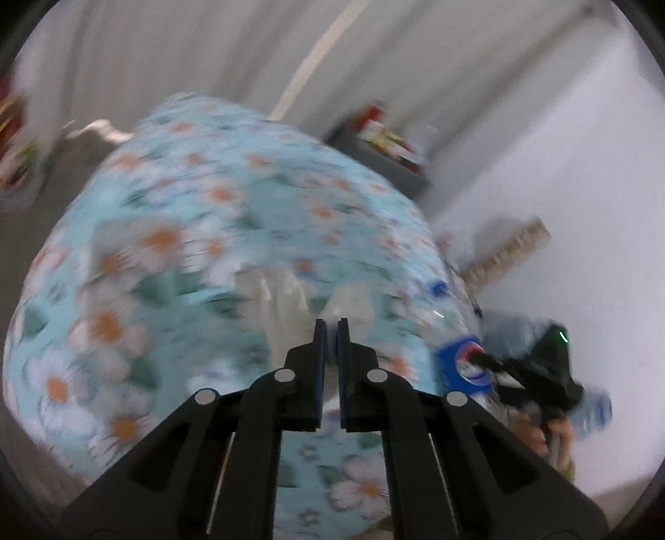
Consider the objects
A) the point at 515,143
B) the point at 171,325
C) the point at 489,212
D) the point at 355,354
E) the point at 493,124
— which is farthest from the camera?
the point at 489,212

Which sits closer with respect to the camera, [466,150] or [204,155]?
[204,155]

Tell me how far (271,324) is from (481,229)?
1838mm

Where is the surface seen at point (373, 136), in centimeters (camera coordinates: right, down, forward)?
(17.9, -59.1, 106.4)

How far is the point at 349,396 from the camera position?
0.240 feet

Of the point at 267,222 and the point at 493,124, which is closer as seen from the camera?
the point at 267,222

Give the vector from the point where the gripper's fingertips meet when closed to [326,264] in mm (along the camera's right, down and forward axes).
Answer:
(-8, -35, 162)

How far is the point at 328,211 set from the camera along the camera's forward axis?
361 millimetres

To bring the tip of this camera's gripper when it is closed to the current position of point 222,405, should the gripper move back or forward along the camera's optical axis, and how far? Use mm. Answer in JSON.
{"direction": "back", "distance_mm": 66}

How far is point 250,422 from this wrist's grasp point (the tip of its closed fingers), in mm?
78

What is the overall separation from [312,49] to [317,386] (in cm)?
111.4

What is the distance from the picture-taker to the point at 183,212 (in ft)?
0.69

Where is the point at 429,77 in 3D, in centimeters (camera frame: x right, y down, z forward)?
(50.7, -99.6, 101.8)

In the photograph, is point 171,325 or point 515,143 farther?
point 515,143

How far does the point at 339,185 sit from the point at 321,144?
13.7cm

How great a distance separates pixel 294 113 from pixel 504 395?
1191mm

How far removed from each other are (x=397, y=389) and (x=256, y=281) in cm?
17.8

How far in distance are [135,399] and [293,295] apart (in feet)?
0.53

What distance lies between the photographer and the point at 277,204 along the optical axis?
0.30 meters

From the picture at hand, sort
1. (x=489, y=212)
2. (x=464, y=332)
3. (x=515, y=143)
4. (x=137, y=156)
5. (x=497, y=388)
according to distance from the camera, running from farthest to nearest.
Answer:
1. (x=489, y=212)
2. (x=515, y=143)
3. (x=464, y=332)
4. (x=497, y=388)
5. (x=137, y=156)

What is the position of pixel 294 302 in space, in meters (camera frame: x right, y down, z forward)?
(-0.035, 0.034, 0.226)

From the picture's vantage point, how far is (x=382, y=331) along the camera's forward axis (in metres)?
0.28

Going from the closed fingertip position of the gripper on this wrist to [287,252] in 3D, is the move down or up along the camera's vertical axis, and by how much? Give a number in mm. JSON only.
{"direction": "up", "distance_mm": 47}

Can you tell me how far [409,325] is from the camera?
1.041ft

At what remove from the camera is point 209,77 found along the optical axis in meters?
0.74

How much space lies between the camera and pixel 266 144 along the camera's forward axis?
1.214ft

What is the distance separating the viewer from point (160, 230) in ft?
0.61
